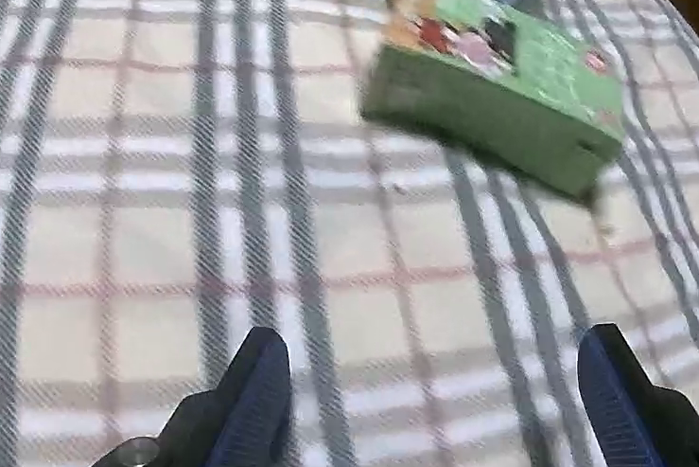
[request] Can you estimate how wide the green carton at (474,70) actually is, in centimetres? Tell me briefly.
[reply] Width-wise, the green carton at (474,70) comes in at 4.9 centimetres.
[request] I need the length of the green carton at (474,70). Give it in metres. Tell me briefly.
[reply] The real-world length of the green carton at (474,70) comes to approximately 0.081 metres.
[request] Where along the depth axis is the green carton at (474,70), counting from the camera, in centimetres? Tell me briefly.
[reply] The green carton at (474,70) sits 17.8 centimetres from the camera.
